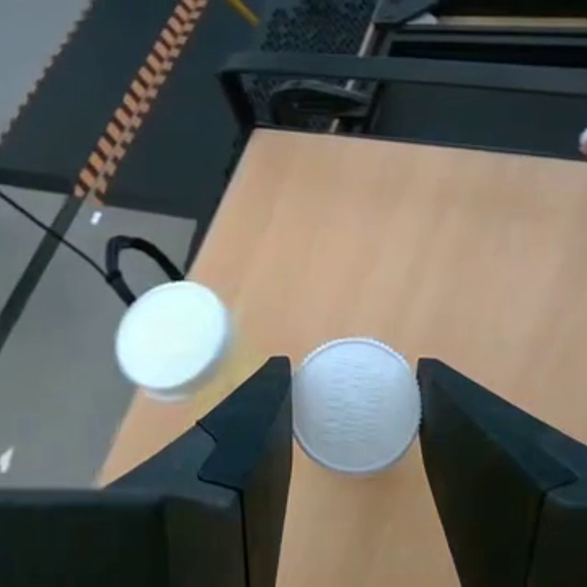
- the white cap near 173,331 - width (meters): 0.026
